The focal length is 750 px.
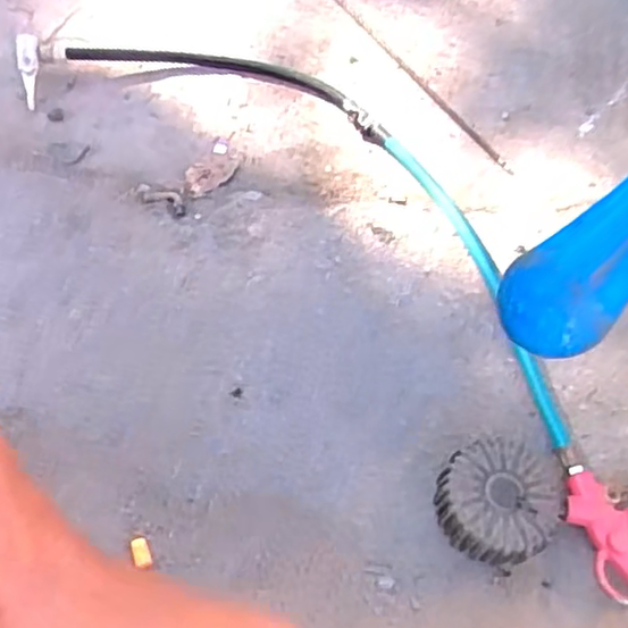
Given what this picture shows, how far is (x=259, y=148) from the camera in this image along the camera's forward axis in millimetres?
623

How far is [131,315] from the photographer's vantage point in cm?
53.8

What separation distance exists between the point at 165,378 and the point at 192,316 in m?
0.052

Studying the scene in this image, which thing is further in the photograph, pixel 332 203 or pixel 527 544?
pixel 332 203

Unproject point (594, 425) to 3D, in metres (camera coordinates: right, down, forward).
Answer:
(0.183, 0.073, 0.494)

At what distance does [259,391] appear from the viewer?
1.665ft

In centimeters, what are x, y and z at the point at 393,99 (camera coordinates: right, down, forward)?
(6.7, -18.2, 64.5)

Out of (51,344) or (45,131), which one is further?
(45,131)

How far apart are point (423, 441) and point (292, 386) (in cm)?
9.4

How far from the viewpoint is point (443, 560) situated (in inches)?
18.03

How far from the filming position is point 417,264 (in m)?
0.554

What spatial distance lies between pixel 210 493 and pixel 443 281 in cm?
22.3

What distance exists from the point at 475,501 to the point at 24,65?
1.651 ft

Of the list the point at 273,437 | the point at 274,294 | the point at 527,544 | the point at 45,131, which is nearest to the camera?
the point at 527,544

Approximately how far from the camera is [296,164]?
2.019 feet

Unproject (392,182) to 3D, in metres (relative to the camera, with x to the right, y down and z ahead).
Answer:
(0.062, -0.105, 0.603)

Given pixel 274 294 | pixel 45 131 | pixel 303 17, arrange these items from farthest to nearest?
pixel 303 17 → pixel 45 131 → pixel 274 294

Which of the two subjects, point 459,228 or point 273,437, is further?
point 459,228

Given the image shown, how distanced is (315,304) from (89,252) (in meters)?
0.178

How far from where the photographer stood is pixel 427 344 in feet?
1.716

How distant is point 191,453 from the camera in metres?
0.489

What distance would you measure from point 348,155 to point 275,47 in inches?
5.69

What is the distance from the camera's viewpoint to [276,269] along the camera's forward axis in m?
0.555
